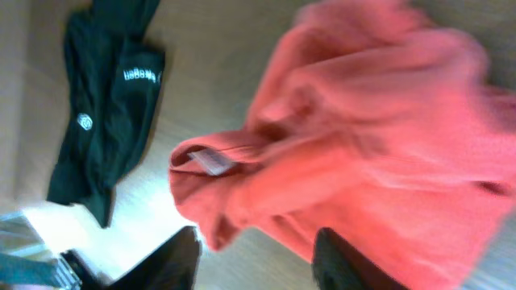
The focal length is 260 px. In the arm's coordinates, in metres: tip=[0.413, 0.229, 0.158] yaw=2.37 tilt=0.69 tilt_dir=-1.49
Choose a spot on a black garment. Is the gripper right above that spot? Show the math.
Black garment: at (115, 65)
Where the gripper would land: (353, 184)
Error right in the image ≈ -0.344 m
Error up in the image ≈ 0.155 m
Image right, in the arm's axes = (cos(yaw), sin(yaw)) = (cos(2.37), sin(2.37)) = (-0.717, 0.697)
Image up, in the arm's axes = (-sin(yaw), cos(yaw)) = (-0.697, -0.717)
Move = error right × image right + error up × image up = -0.344 × (-0.717, 0.697) + 0.155 × (-0.697, -0.717) = (0.139, -0.351) m
Target = tip + move = (0.413, 0.229) + (0.139, -0.351) = (0.552, -0.122) m
Distance to move = √(0.139² + (-0.351)²) = 0.378 m
Lined up (within 0.02 m)? 0.378 ≥ 0.02, so no
